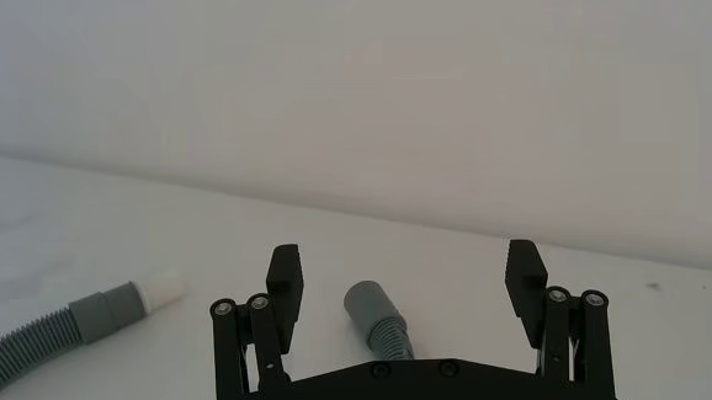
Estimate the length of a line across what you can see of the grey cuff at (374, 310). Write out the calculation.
Real size ≈ 2.5 cm
Opposite edges: (355, 324), (390, 301)
Apparent size = √((390 - 355)² + (324 - 301)²) = 42 px
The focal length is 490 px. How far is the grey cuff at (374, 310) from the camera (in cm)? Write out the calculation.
Depth = focal length · real size / apparent size = 490 · 2.5 / 42 = 29.2 cm
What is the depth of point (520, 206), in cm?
41.7
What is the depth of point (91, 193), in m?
0.446
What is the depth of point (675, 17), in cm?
31.3
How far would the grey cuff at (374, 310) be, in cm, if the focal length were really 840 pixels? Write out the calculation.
Depth = focal length · real size / apparent size = 840 · 2.5 / 42 = 50.0 cm
